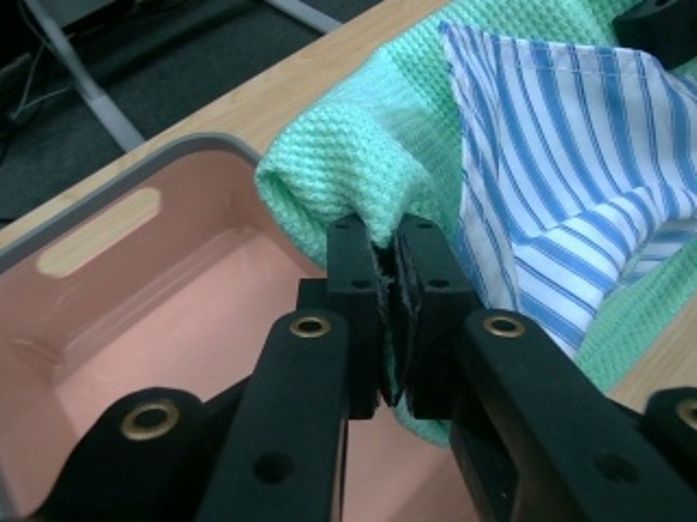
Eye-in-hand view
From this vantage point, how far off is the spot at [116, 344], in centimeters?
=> Estimated at 31.7 centimeters.
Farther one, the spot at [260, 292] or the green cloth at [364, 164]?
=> That's the spot at [260, 292].
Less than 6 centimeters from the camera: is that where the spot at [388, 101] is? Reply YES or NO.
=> NO
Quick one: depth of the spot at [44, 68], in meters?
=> Roughly 1.683 meters.
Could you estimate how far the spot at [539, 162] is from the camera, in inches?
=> About 5.1 inches from the camera.
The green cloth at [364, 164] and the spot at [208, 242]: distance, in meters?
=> It comes to 0.268 meters.
